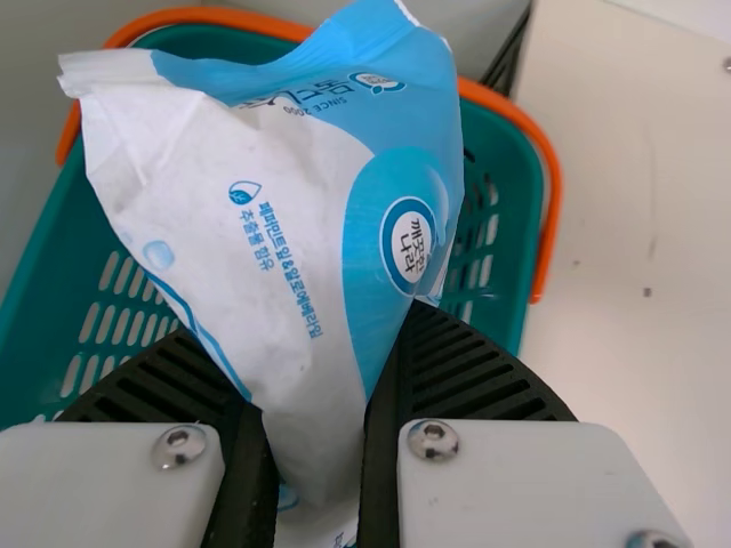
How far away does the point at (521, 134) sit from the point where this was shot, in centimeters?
27.6 centimeters
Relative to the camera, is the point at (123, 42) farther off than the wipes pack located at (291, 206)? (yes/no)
yes
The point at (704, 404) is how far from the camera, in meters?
0.317 meters
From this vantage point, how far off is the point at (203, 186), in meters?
0.079 meters
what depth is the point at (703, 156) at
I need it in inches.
13.7 inches
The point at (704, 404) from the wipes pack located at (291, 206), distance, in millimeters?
365 millimeters
